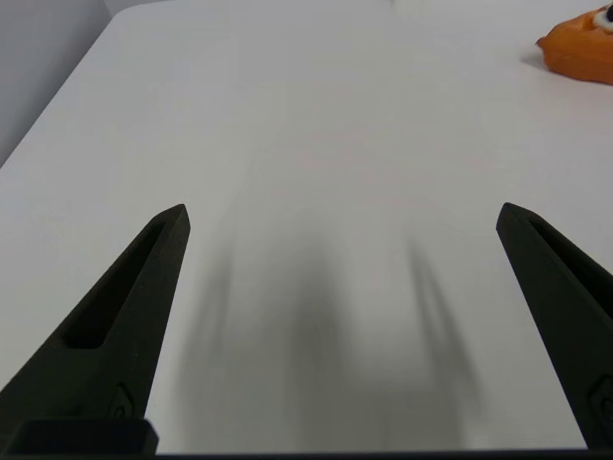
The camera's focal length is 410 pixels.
Depth check: which is nearer the camera, point 474,323 or point 257,123?
point 474,323
How far away from the viewer does point 324,54 sit, in cm? No need to be exact. Don't use digits.
thirty-nine centimetres
Which of the two, point 564,370 or point 177,218, is further from the camera?
point 177,218
If you stretched a string from point 221,397 straight to point 324,54, how long would it be, in cm? No need to be exact. Don't use digits.
thirty-two centimetres
How far off is point 221,397 from whoever took this picture, in cm? No need to be exact. Don't use digits.
eighteen centimetres
